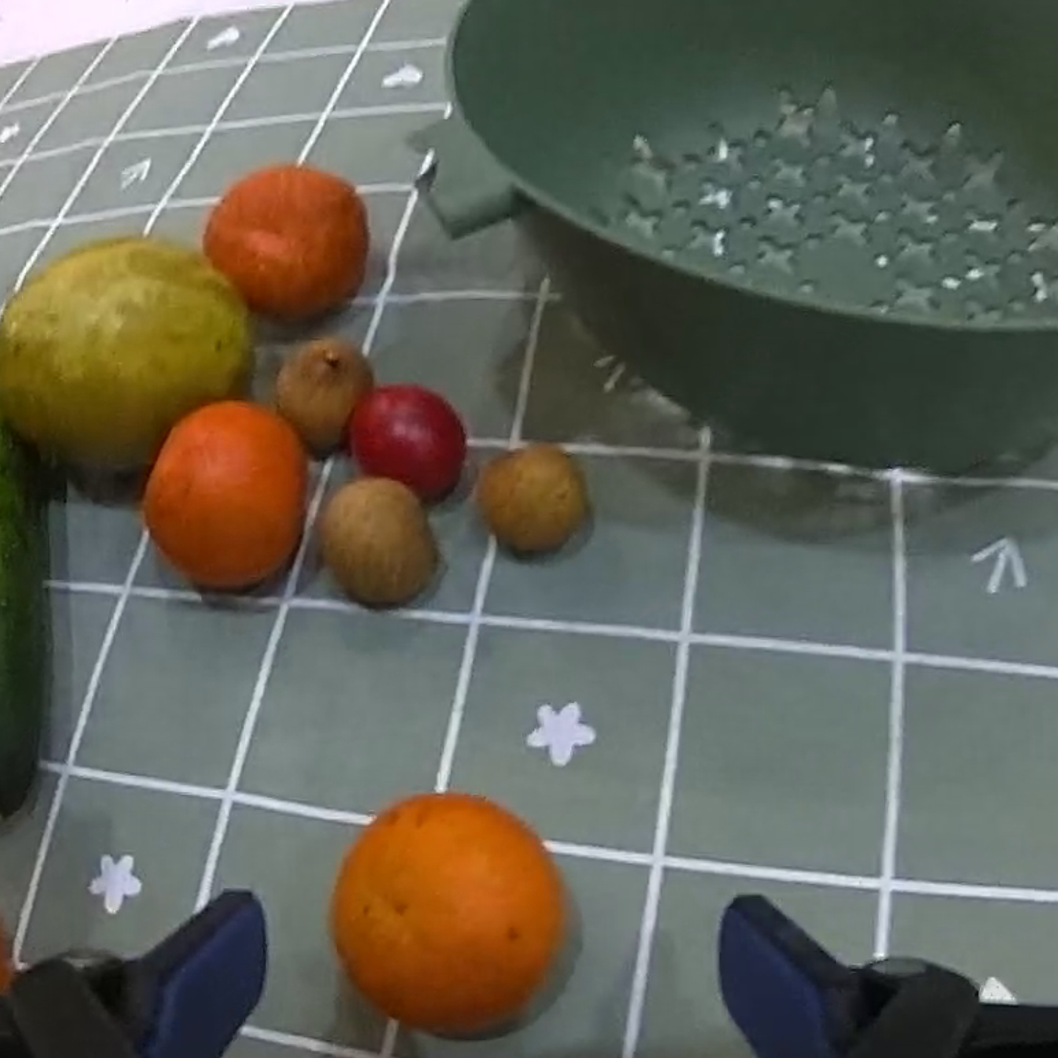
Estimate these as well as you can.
<question>Set the gripper width for the loose orange: how wide is it, in millimeters?</question>
<answer>43</answer>
<question>What's the depth of the loose orange in this frame, in millimeters?</question>
<answer>173</answer>
